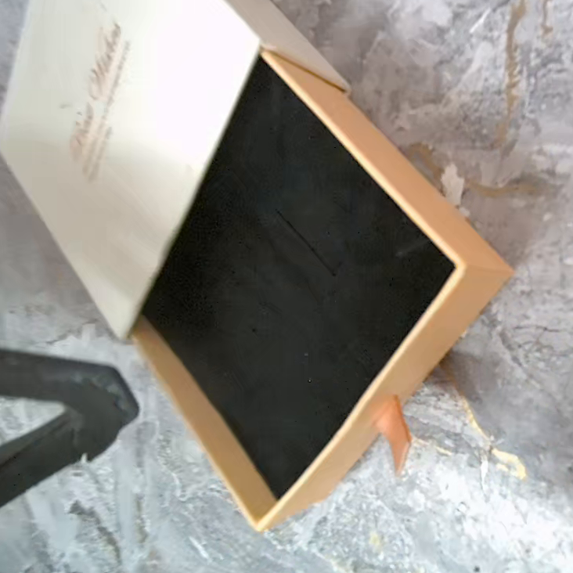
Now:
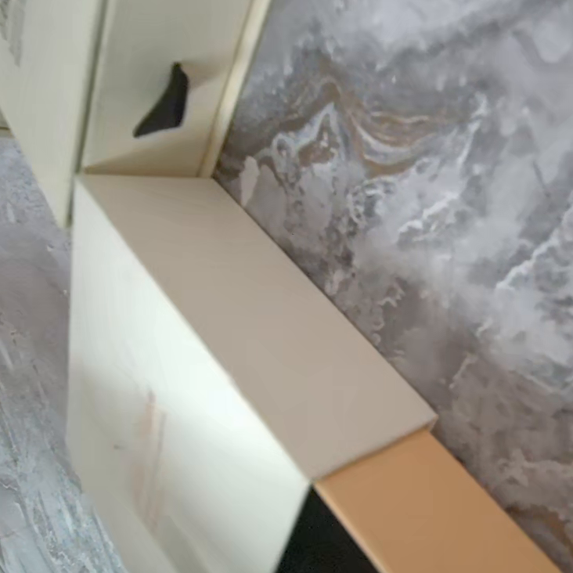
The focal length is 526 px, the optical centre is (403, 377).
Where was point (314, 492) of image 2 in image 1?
[261, 59]
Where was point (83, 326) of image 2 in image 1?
out of view
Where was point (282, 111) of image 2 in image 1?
out of view
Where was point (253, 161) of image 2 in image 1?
out of view
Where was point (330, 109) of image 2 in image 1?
out of view
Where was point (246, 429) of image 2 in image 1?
[209, 18]
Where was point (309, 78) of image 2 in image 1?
out of view
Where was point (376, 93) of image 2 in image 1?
out of view
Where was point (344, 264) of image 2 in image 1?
out of view
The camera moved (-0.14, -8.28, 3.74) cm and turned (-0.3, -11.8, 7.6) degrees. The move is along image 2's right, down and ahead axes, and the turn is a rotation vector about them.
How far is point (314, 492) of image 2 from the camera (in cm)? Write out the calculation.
In image 1: (261, 59)
Lens distortion: small, but non-square pixels can throw off triangulation
Depth: about 8.8 cm
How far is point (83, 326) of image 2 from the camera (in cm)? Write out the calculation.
In image 1: out of view, so can't triangulate
Depth: about 13.6 cm
